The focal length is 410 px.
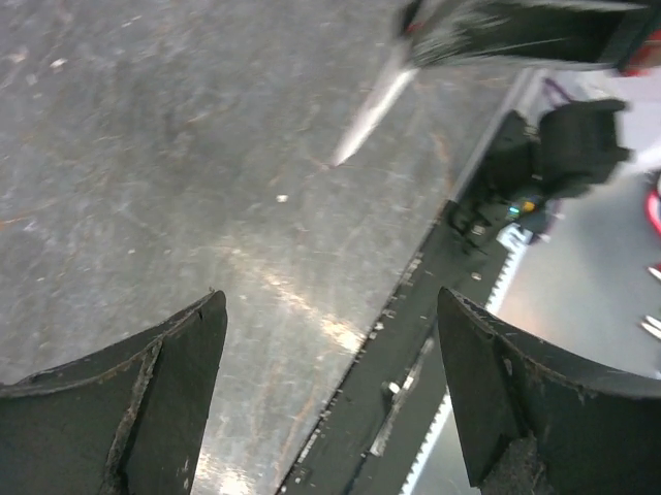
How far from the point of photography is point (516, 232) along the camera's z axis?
0.513m

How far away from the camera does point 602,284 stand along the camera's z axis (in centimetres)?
58.0

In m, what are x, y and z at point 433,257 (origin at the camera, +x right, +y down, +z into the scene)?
(0.107, 0.010, 0.450)

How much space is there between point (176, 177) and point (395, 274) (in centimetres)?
23.2

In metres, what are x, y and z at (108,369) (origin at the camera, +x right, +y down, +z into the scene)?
(-0.044, 0.023, 0.077)

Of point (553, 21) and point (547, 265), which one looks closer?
point (553, 21)

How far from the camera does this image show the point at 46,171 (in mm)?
299

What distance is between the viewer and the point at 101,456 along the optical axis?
7.1cm

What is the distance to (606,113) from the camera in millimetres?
367

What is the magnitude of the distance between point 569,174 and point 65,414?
423 mm

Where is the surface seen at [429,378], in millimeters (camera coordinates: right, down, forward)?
(98, 139, 428)

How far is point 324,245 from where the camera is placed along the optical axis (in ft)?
1.295

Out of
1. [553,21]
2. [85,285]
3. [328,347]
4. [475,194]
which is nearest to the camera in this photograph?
[553,21]

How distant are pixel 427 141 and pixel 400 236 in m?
0.121

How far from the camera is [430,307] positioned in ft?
1.445

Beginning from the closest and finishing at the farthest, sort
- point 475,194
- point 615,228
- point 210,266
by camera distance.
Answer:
point 210,266 < point 475,194 < point 615,228

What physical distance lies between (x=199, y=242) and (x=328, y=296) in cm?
12.9

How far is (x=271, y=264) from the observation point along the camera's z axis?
36.8 centimetres

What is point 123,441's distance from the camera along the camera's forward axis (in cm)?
7.8

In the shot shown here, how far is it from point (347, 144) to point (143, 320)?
0.223m

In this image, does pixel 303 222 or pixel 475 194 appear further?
pixel 475 194

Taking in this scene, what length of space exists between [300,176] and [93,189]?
0.174 metres

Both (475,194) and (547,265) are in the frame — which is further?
(547,265)
